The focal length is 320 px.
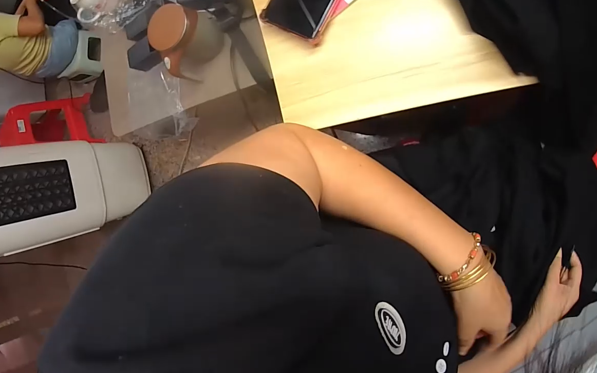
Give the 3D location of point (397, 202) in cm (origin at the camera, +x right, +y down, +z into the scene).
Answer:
(8.7, 1.4, 26.7)

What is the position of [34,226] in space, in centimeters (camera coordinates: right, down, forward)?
(-82.5, 13.8, 74.0)

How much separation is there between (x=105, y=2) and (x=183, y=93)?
15.24 inches

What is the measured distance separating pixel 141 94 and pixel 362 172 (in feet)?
1.971

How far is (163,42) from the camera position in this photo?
0.463m

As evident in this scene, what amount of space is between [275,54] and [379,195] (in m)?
0.211

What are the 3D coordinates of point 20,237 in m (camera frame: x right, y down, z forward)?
(-0.838, 0.172, 0.683)

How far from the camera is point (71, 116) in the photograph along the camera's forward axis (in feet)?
4.236

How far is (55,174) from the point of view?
0.834m

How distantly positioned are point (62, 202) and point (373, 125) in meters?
1.074

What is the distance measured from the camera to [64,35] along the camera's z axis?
1039mm

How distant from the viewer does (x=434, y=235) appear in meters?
0.254

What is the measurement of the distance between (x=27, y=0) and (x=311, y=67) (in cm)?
147.6

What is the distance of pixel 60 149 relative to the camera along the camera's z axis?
0.878m

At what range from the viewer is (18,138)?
39.70 inches

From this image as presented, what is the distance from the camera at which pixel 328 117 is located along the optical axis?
1.149ft

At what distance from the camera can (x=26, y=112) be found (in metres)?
1.057
